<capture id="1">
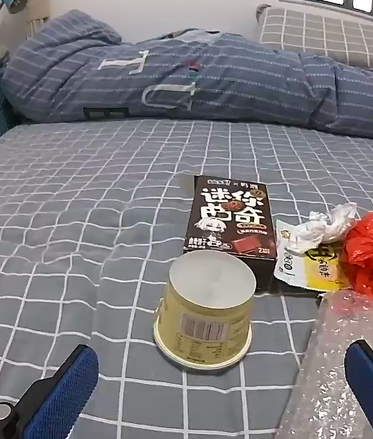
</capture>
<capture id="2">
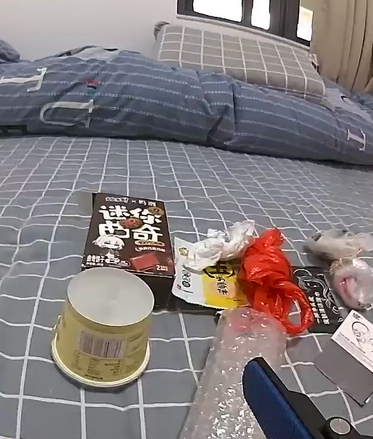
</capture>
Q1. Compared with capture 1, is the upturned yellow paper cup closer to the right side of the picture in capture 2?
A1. no

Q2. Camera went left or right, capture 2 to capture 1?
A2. left

